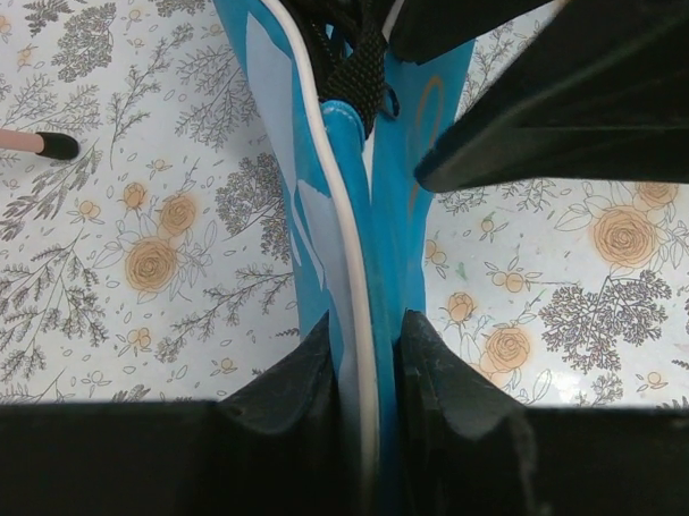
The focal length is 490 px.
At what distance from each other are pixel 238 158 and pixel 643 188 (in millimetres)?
282

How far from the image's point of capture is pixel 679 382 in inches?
11.01

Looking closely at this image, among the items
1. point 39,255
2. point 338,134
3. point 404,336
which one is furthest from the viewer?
point 39,255

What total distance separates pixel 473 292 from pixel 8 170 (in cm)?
36.8

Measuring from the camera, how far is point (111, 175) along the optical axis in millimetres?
383

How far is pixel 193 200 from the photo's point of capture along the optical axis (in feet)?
1.20

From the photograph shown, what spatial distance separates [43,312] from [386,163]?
0.35m

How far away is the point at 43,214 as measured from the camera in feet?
1.27

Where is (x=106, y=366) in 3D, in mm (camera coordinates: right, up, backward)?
(-165, -76, -353)

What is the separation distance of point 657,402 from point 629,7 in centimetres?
29.3

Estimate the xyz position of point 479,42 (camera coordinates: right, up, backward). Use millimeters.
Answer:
(99, 158, -348)

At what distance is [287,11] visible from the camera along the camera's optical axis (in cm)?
10.8

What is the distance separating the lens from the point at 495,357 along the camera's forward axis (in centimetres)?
30.4

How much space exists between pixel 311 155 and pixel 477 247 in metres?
0.24

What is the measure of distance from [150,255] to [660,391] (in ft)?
1.16

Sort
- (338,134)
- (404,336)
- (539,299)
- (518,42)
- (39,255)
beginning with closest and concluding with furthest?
(338,134) < (404,336) < (539,299) < (518,42) < (39,255)

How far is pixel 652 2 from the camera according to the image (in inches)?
2.40

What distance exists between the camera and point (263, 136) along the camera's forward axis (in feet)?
1.20

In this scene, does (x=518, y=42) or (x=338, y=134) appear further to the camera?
(x=518, y=42)

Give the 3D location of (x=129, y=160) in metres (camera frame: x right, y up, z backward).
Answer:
(-0.161, 0.074, -0.382)

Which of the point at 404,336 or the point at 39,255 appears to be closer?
the point at 404,336

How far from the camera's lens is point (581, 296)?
0.30m

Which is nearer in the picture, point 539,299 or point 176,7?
point 539,299
